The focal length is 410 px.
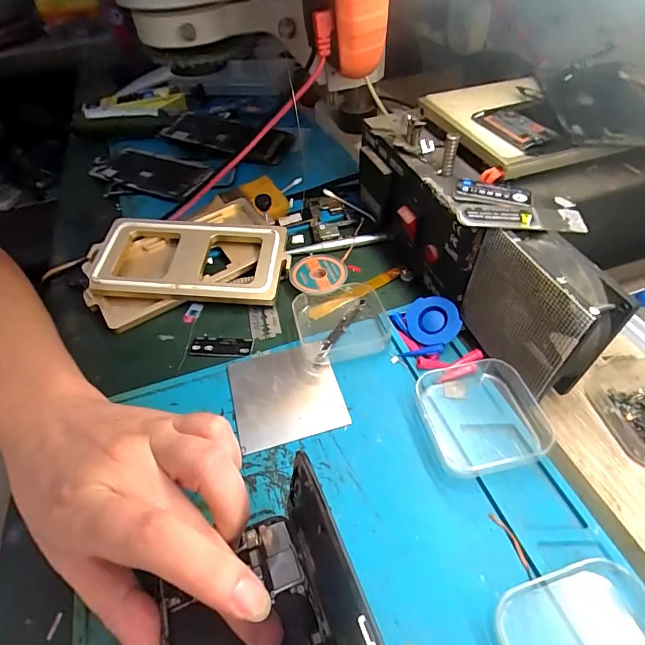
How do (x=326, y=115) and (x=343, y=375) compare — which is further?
(x=326, y=115)

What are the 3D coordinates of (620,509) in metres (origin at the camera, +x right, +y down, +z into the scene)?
(0.156, 0.098, 0.214)

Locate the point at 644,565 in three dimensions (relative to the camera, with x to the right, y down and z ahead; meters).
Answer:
(0.154, 0.116, 0.195)

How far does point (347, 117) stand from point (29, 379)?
416mm

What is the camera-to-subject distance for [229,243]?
356mm

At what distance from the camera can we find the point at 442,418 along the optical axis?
0.24 metres

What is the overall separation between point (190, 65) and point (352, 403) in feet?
1.06

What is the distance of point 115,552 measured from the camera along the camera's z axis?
0.15 m

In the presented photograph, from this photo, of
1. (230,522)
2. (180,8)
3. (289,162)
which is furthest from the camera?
(289,162)

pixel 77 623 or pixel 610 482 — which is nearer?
pixel 77 623

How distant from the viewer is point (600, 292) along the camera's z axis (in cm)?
19.9

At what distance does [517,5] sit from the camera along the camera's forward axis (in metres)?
0.58

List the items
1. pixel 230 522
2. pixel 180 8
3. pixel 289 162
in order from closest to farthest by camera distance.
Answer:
pixel 230 522 < pixel 180 8 < pixel 289 162

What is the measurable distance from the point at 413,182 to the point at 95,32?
75.6 centimetres

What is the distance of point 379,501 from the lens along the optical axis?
0.22m

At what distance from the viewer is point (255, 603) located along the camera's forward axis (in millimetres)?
142

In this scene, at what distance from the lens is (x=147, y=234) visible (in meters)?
0.35

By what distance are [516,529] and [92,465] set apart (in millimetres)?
200

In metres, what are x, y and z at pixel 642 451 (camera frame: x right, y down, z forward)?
(0.180, 0.072, 0.229)

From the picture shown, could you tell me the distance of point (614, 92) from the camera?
0.27 m

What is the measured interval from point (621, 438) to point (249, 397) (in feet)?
0.73

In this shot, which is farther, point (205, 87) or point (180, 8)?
point (205, 87)

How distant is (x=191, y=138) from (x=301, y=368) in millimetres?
340
